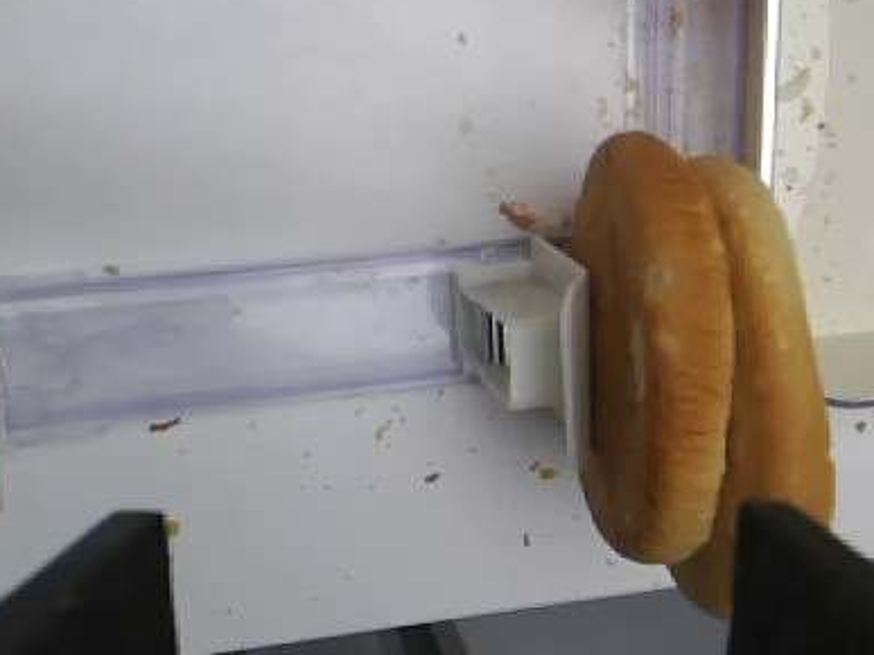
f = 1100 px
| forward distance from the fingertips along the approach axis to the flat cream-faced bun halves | 67 mm. |
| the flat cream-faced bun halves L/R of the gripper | Right. |
